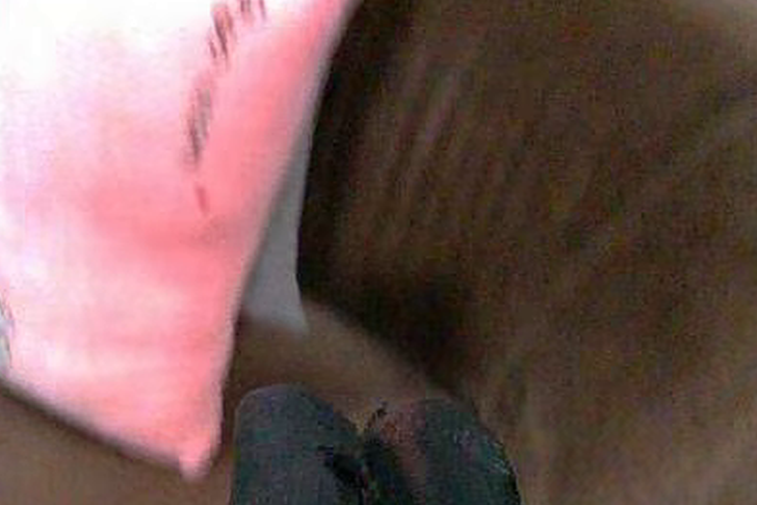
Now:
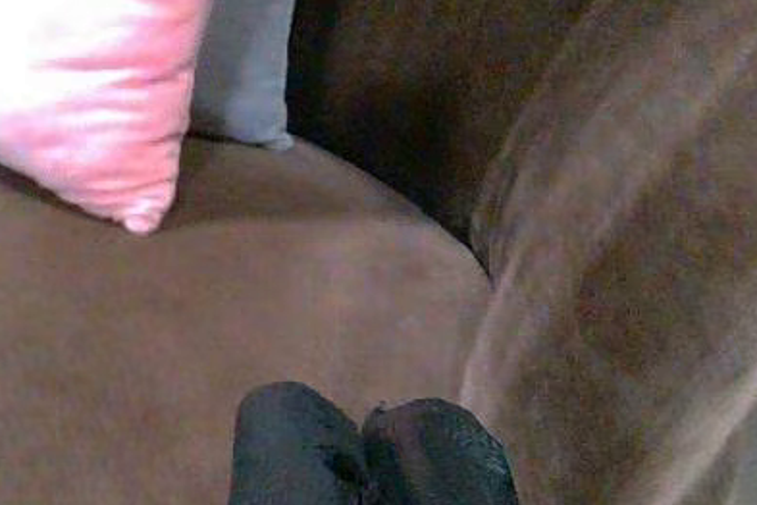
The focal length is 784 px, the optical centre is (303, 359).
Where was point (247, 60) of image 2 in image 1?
[264, 256]
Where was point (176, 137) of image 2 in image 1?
[219, 382]
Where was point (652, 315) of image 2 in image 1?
out of view
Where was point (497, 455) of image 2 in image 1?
on the gripper
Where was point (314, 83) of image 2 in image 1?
[323, 255]
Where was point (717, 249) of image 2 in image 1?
out of view
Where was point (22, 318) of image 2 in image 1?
out of view
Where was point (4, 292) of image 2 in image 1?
out of view
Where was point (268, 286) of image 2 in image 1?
out of view
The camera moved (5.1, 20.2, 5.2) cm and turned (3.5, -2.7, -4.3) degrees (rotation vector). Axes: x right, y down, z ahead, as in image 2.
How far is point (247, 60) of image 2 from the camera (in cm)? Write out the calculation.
Same point in image 1: (264, 256)
Lens distortion: small
Without the rotation = (264, 256) rotated by (-3.5, 2.7, 4.3) degrees = (307, 303)
Parallax in y = 303 − 60 = 243 px
Pixels from centre = 303 − 359 = -56 px
Depth = (focal length × move down − pixels from centre × move ahead) / parallax = (784 × 20.2 − (-56) × 5.2) / 243 = (15836.8 − (-291.2)) / 243 = 16128 / 243 = 66.4 cm
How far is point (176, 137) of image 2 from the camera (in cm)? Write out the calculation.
Same point in image 1: (219, 382)
Lens distortion: small
Without the rotation = (219, 382) rotated by (-3.5, 2.7, 4.3) degrees = (253, 425)
Parallax in y = 425 − 137 = 288 px
Pixels from centre = 425 − 359 = 66 px
Depth = (focal length × move down − pixels from centre × move ahead) / parallax = (784 × 20.2 − 66 × 5.2) / 288 = (15836.8 − 343.2) / 288 = 15493.6 / 288 = 53.8 cm
